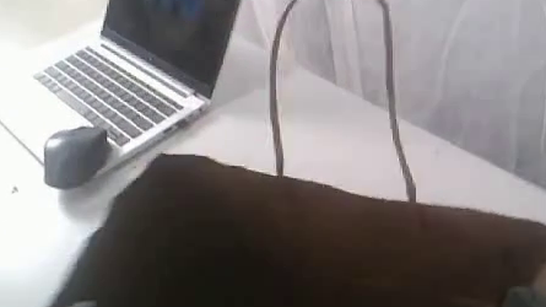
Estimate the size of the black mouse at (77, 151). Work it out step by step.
Physical size ≈ 7.2 cm
Opposite edges: (77, 128), (77, 186)
Apparent size = 186 - 128 = 58 px
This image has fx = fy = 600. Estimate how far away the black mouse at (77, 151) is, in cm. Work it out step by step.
Distance = focal length × physical size / apparent size = 600 × 7.2 / 58 = 74.5 cm
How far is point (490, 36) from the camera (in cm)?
66.9
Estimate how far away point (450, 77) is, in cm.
75.2
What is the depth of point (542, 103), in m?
0.654
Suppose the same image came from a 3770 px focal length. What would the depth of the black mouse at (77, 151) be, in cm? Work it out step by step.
Distance = focal length × physical size / apparent size = 3770 × 7.2 / 58 = 468.0 cm
